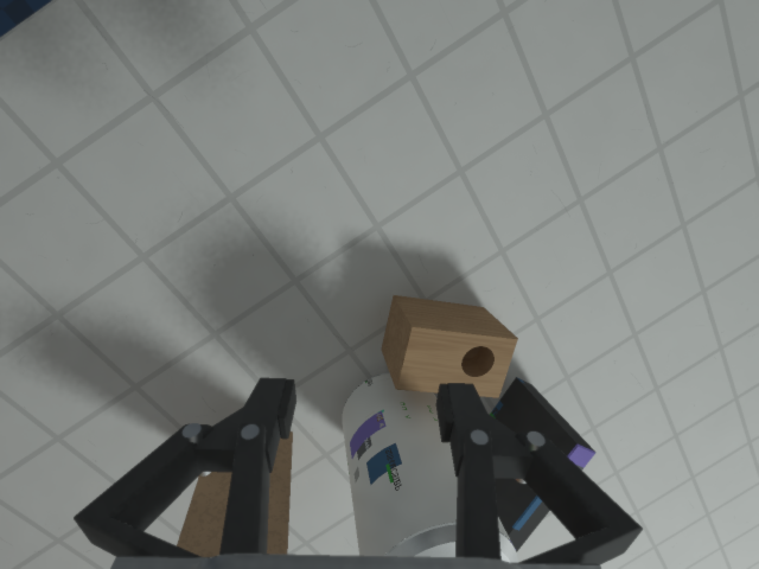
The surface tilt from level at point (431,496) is 90°.
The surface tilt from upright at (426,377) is 90°.
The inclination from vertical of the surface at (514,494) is 0°.
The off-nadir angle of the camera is 21°.
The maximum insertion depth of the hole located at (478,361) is 1.9cm.
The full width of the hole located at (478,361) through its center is 1.9cm.
